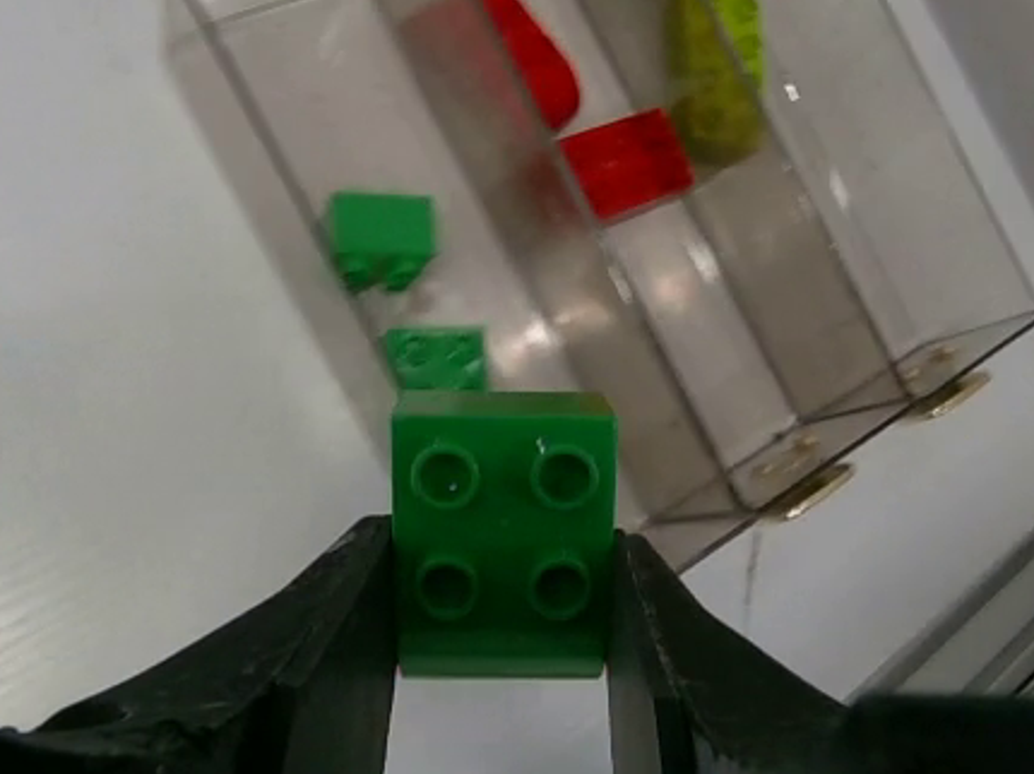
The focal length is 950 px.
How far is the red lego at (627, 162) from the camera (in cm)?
34.5
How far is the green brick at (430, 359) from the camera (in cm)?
30.7
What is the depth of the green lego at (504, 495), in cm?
13.5
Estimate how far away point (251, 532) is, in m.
0.294
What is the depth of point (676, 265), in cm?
36.7
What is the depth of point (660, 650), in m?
0.093
